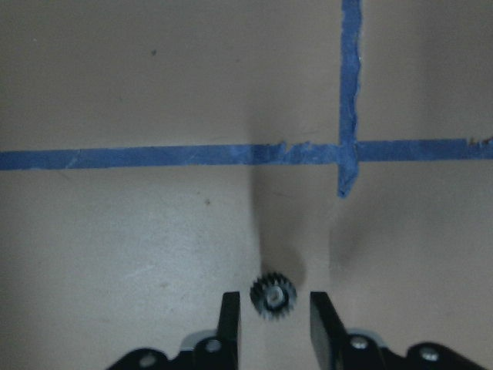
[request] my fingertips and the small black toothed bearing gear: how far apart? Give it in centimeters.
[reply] 2.1 cm
